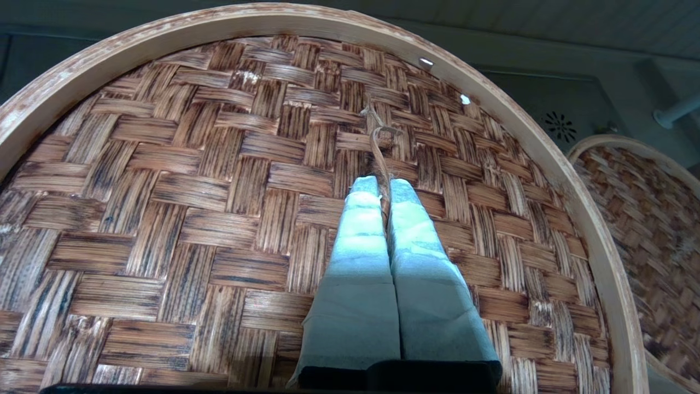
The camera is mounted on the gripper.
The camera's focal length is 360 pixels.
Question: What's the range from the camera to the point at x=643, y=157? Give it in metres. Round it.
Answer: 0.40 metres

